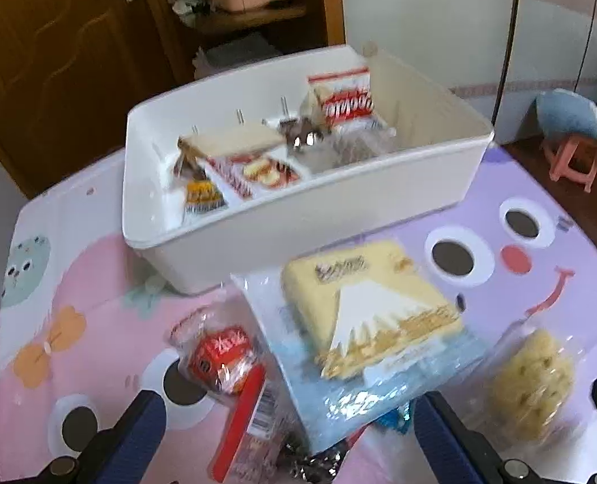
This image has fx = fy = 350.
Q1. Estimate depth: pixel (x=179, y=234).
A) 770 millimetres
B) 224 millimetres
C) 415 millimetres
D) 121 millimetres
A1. B

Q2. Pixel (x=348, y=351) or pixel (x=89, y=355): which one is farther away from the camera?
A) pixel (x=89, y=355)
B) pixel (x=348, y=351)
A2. A

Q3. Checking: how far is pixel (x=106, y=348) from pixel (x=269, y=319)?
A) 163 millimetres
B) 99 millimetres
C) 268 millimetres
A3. A

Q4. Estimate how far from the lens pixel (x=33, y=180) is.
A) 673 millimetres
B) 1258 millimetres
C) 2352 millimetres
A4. B

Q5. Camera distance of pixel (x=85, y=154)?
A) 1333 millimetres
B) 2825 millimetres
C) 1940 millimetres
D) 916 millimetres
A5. A

